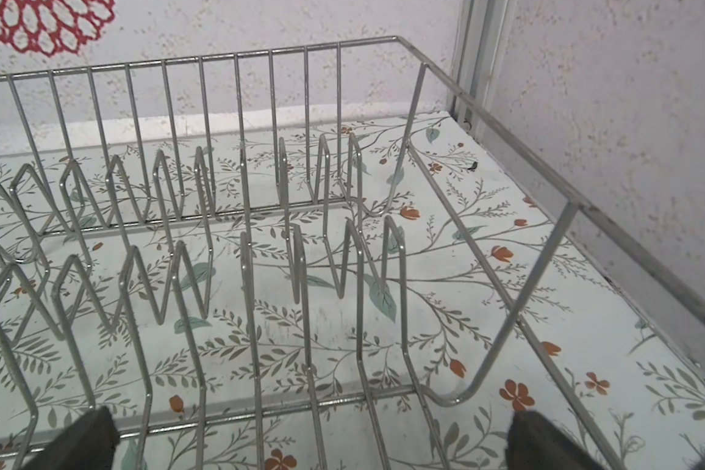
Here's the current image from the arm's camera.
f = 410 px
lateral move to align with the dish rack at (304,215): 1.1 cm left
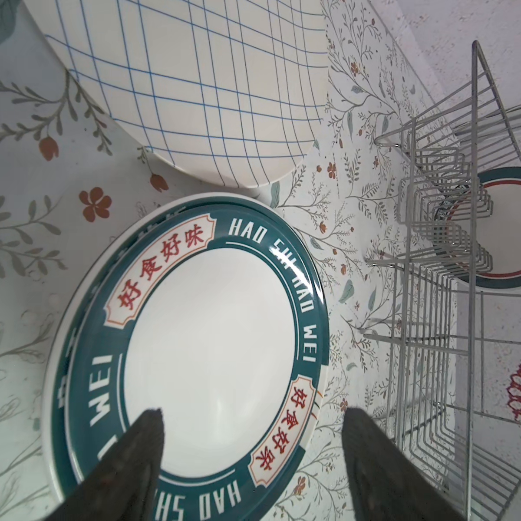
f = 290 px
lateral move to align with the dish rack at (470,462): 17.3 cm right
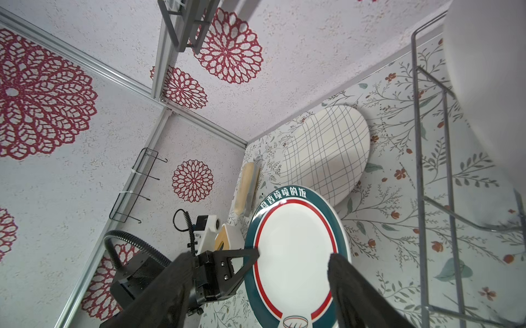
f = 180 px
lateral move to align with the plate at (324,157): 14.7 cm right
